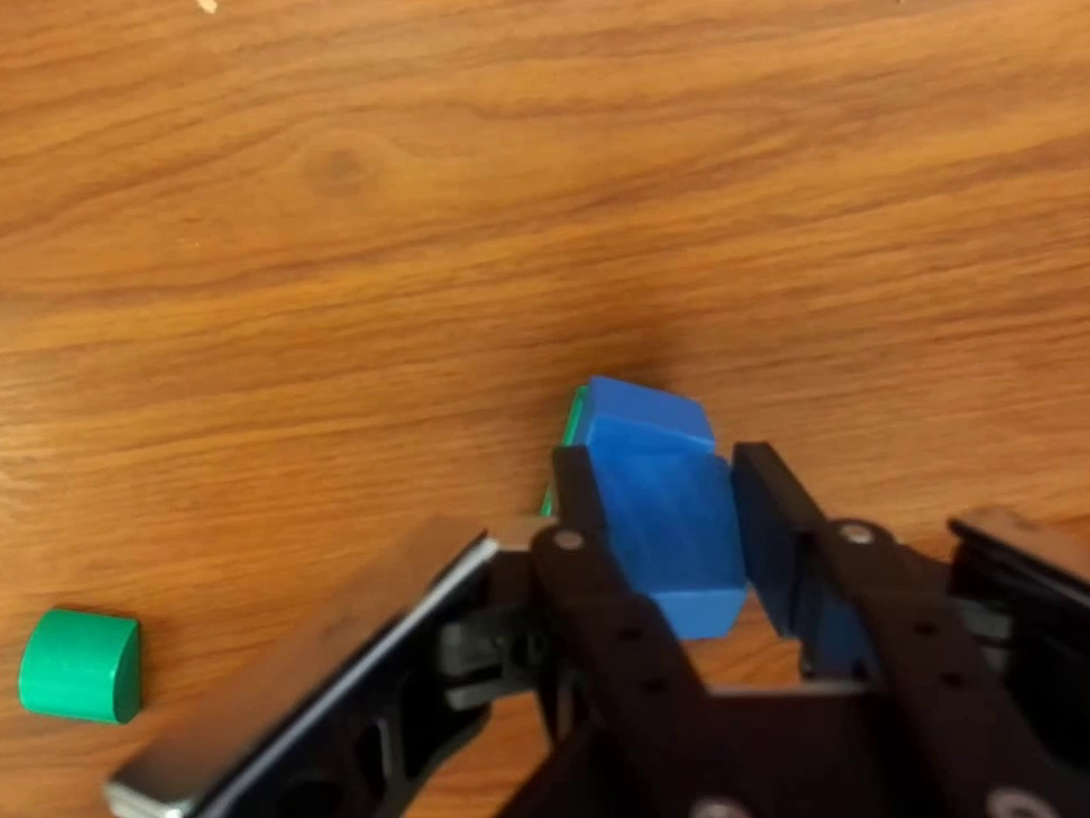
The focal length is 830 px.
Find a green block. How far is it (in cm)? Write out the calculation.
Location: (81, 654)
Opposite edges: (75, 718), (90, 613)
Apparent size = √((90 − 75)² + (718 − 613)²) = 106 px
Real size ≈ 3.3 cm
Distance = focal length × real size / apparent size = 830 × 3.3 / 106 = 25.8 cm
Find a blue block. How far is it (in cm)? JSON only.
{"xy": [665, 495], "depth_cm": 17.3}
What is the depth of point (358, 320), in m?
0.226
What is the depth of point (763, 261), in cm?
21.2
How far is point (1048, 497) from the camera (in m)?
0.227
